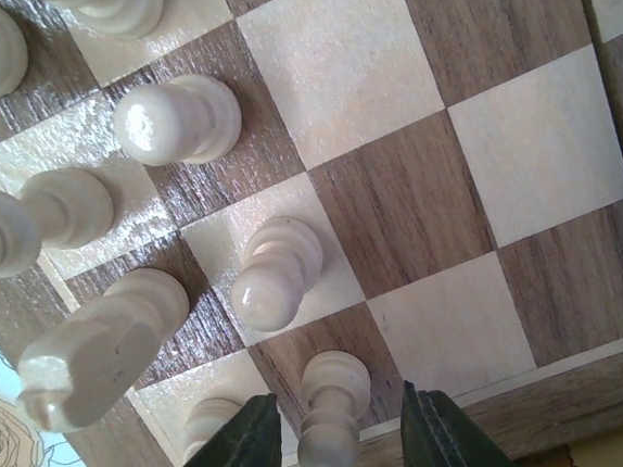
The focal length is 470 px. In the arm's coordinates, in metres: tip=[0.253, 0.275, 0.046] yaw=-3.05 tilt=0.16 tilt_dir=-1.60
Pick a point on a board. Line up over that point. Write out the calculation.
Board: at (531, 152)
Going straight down, the gripper lands at: (351, 419)
Offset right in the picture ~ 0.037 m
Offset up in the picture ~ 0.052 m
Picture right, in the arm's axes = (cos(yaw), sin(yaw)) = (cos(-3.05), sin(-3.05)) = (-0.996, -0.091)
Picture up, in the arm's axes = (-sin(yaw), cos(yaw)) = (0.091, -0.996)
Move = offset right * picture right + offset up * picture up = 0.037 * (-0.996, -0.091) + 0.052 * (0.091, -0.996) = (-0.032, -0.055) m
New position = tip + move = (0.253, 0.275) + (-0.032, -0.055) = (0.221, 0.220) m
Distance to move = sqrt((-0.032)**2 + (-0.055)**2) = 0.064 m
Lined up to begin with (within 0.02 m)? 0.064 >= 0.02, so no
